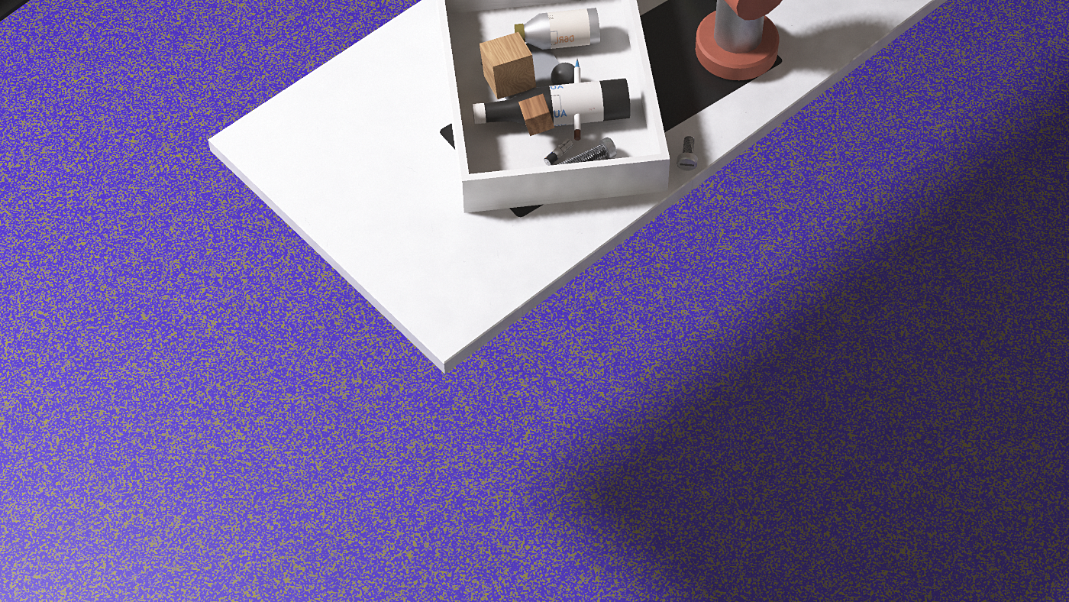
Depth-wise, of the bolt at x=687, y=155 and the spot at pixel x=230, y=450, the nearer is the bolt at x=687, y=155.
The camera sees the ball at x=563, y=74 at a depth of three hundred eighteen centimetres.
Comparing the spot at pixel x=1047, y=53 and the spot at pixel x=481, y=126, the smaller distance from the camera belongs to the spot at pixel x=481, y=126.
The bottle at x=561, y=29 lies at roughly three hundred twenty-two centimetres from the camera.
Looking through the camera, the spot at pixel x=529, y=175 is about three hundred four centimetres away.
